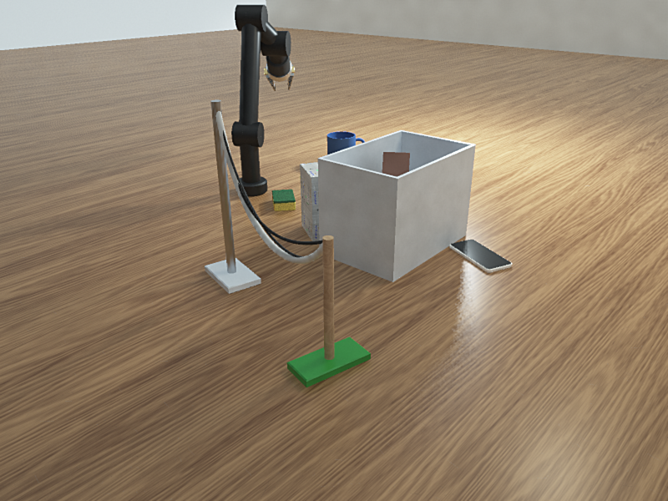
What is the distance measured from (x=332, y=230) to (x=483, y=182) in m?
0.67

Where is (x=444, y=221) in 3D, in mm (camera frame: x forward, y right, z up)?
(1254, 243, 63)

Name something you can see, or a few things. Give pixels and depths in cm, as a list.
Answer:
- phone [480,255]: 124.2 cm
- block [396,163]: 122.1 cm
- sponge [283,199]: 149.5 cm

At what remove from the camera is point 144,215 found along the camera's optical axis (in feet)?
4.85

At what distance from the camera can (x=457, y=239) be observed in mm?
1329

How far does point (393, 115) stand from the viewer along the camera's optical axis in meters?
2.48

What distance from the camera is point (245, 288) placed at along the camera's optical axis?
1135mm

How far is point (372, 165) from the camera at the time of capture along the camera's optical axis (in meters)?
1.32

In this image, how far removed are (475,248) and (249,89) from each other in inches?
28.79

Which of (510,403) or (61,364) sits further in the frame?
(61,364)

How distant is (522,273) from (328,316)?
0.52m

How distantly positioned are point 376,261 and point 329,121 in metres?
1.35

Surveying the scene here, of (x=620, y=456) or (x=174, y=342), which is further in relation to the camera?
(x=174, y=342)

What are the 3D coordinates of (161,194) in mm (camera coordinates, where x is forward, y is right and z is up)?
(1615, -488, 157)

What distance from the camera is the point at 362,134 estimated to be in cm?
220.7

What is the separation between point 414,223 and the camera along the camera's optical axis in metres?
1.16

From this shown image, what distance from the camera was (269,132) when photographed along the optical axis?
7.340 ft

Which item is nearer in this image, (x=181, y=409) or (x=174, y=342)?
(x=181, y=409)
